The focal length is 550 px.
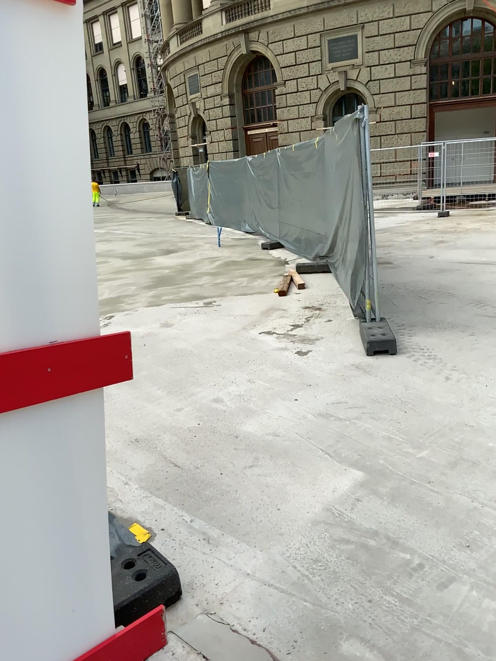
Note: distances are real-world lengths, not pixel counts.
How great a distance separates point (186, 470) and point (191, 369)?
1555 mm

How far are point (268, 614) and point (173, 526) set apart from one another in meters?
0.70

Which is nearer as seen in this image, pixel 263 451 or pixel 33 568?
pixel 33 568

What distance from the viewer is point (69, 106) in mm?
1392

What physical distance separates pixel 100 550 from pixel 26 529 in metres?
0.28

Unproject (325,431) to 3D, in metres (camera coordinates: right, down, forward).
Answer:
(0.47, 0.63, 3.38)

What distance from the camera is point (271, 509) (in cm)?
264

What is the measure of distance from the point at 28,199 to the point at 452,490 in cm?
231

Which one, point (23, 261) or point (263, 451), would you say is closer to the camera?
point (23, 261)

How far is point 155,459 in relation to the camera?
3.18m

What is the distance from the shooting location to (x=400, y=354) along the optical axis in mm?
4551

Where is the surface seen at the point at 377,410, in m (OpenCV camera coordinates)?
(0.84, 0.54, 3.60)

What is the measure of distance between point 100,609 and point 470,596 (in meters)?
1.33

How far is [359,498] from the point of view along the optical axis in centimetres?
267

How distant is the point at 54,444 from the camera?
4.90 feet

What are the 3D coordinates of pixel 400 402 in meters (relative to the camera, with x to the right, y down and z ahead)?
(1.01, 0.50, 3.69)

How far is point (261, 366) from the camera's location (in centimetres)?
451

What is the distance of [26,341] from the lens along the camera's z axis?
1.39 meters

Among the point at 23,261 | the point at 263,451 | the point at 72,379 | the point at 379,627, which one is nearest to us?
the point at 23,261

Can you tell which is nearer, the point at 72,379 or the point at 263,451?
the point at 72,379

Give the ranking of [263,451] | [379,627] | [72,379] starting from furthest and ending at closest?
[263,451] > [379,627] > [72,379]

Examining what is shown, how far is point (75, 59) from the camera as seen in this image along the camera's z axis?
4.48ft

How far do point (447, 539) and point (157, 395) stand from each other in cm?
235
